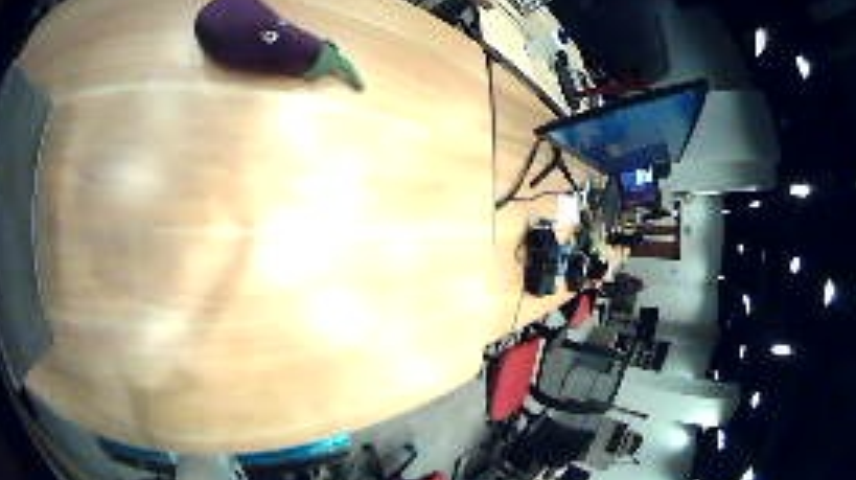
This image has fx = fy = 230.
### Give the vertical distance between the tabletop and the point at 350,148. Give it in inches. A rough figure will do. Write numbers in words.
zero inches

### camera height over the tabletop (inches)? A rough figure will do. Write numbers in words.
eleven inches

